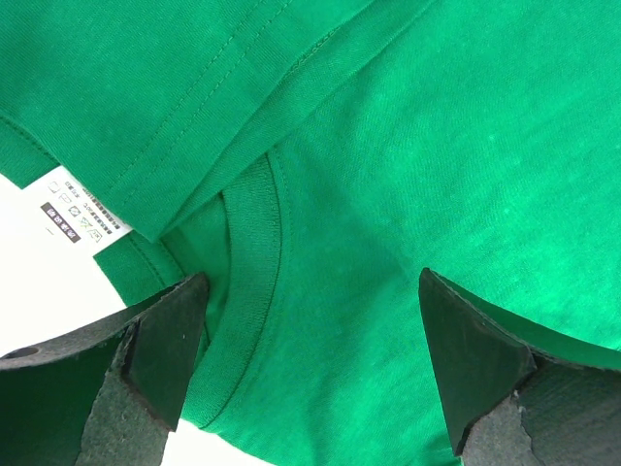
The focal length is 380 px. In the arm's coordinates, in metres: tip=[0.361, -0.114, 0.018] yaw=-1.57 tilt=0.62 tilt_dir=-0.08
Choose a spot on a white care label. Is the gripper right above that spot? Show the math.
White care label: at (72, 216)
Going straight down, the gripper lands at: (311, 278)
Gap right in the image ~ -0.089 m
Gap up in the image ~ 0.028 m
Image right, in the arm's axes = (cos(yaw), sin(yaw)) = (cos(-1.57), sin(-1.57)) = (0.001, -1.000)
Image up, in the arm's axes = (-sin(yaw), cos(yaw)) = (1.000, 0.001)
Move = gap right * image right + gap up * image up = -0.089 * (0.001, -1.000) + 0.028 * (1.000, 0.001) = (0.028, 0.089) m
Goal = tip + move = (0.361, -0.114) + (0.028, 0.089) = (0.389, -0.025) m
Length of the move = sqrt(0.028**2 + 0.089**2) = 0.093 m
Lined up (within 0.02 m)? 0.093 >= 0.02, so no
